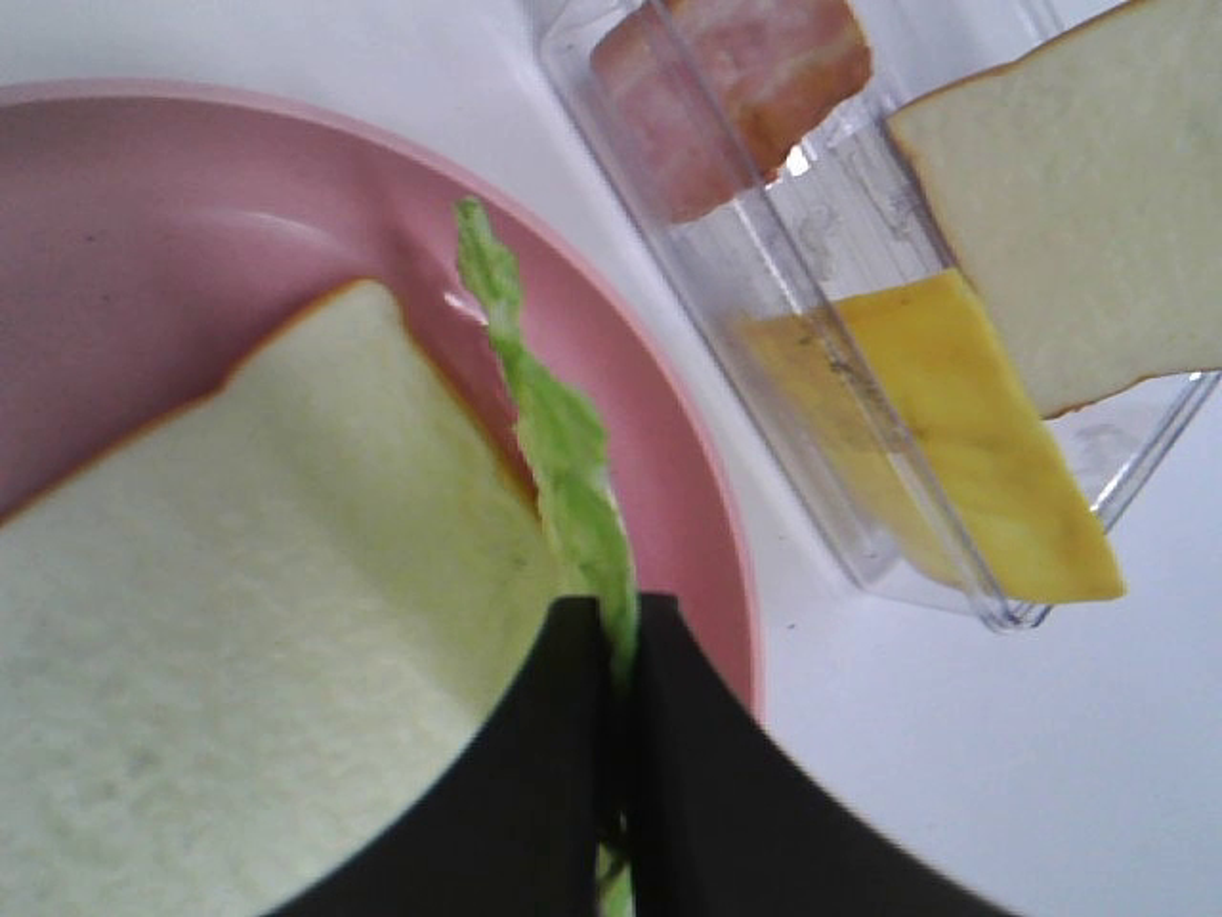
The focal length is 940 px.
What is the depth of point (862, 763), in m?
0.263
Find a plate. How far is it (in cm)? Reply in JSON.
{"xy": [176, 214], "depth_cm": 17.4}
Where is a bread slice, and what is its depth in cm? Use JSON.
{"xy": [1066, 167], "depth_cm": 26.3}
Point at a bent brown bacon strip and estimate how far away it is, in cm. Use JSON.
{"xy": [783, 62], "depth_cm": 17.8}
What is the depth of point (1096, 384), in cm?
28.8
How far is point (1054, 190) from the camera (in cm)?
26.8
